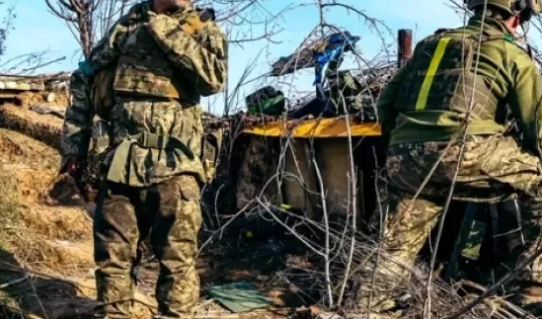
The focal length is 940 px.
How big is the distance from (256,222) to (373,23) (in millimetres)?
2498

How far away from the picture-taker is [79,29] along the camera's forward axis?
11.7 meters

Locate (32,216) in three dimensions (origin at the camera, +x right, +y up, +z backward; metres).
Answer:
(-1.90, -0.46, -7.62)

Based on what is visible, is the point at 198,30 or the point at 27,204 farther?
the point at 27,204

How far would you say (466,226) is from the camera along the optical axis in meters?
5.44

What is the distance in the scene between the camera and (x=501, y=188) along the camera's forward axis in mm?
4832

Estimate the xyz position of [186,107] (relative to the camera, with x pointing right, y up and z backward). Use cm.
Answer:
(-41, 25, -454)

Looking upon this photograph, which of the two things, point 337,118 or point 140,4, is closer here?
point 140,4

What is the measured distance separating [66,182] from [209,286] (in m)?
2.91

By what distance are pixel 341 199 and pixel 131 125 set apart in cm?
212

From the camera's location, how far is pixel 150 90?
443 centimetres

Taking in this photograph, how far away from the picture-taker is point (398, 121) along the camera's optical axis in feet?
16.5

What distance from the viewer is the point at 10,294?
5.68 metres

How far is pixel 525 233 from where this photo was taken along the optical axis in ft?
16.8

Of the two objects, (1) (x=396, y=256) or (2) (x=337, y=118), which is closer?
(1) (x=396, y=256)

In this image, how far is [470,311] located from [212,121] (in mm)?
4109

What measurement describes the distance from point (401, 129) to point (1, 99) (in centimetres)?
656

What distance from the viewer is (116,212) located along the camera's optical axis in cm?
443

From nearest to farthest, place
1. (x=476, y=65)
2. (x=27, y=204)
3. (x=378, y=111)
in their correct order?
(x=476, y=65) < (x=378, y=111) < (x=27, y=204)

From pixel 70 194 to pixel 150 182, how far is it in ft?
14.3

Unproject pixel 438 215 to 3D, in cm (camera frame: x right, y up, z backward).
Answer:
(87, -29, -489)

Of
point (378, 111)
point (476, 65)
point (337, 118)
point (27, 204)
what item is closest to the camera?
point (476, 65)

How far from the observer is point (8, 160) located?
900 centimetres
